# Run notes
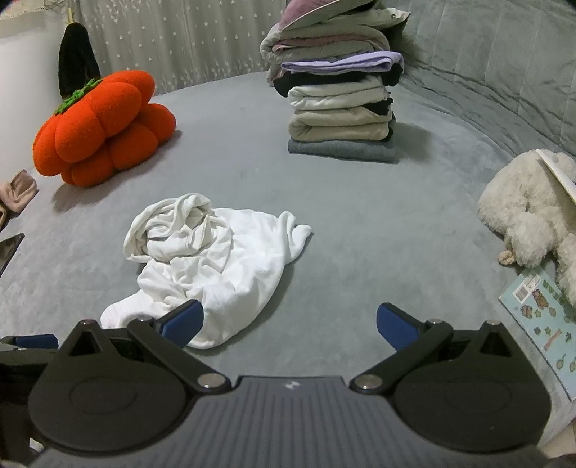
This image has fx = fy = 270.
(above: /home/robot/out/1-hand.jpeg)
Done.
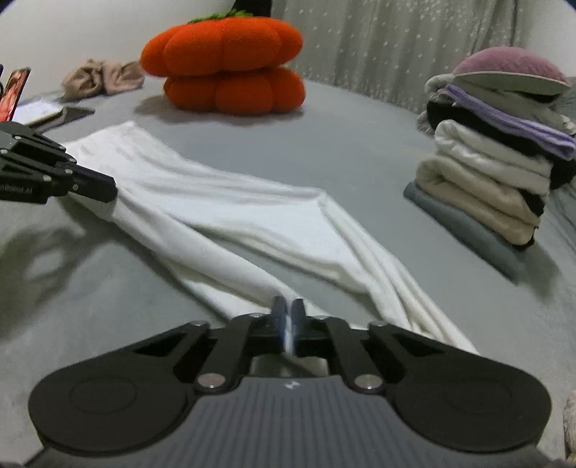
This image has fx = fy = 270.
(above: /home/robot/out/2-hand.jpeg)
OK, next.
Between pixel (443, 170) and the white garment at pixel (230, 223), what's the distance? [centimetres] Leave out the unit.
27.8

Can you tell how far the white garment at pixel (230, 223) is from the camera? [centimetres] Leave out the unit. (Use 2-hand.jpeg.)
23.3

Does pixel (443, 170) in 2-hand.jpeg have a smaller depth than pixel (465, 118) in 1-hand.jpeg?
yes

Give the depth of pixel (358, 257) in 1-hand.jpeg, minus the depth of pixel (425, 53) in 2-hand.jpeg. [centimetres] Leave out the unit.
-132.7

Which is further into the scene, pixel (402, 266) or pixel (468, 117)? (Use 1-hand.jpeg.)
pixel (468, 117)

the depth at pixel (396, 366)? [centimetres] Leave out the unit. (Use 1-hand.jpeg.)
6.1

